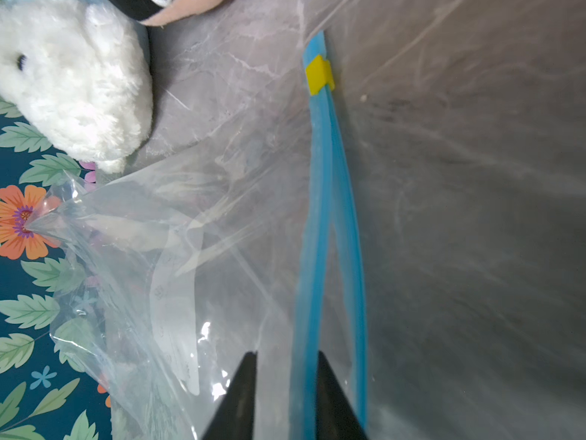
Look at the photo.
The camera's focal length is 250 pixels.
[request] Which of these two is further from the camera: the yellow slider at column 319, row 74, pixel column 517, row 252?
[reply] yellow slider at column 319, row 74
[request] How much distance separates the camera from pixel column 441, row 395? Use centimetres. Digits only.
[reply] 9
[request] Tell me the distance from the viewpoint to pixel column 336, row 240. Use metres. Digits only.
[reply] 0.12
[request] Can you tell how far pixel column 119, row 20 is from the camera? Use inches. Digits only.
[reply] 7
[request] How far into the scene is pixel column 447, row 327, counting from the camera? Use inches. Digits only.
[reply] 4
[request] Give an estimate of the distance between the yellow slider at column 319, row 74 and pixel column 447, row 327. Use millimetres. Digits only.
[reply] 113
